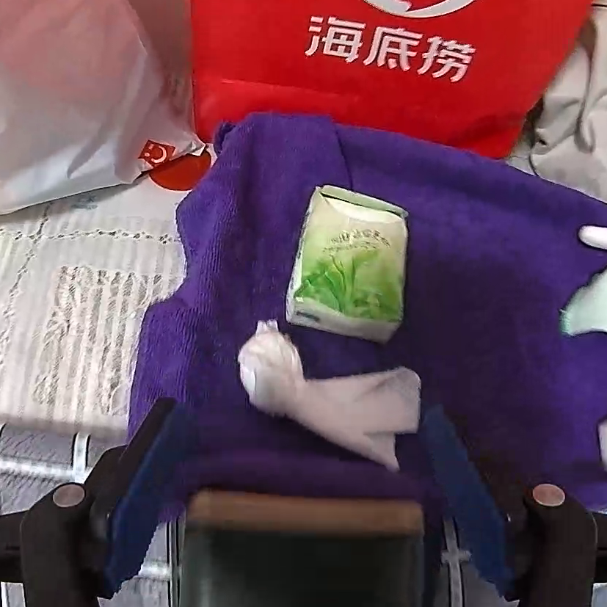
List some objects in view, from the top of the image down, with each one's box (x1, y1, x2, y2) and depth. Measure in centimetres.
- green white tissue pack: [286, 186, 408, 343]; 21.6 cm
- crumpled white tissue: [238, 321, 421, 471]; 19.6 cm

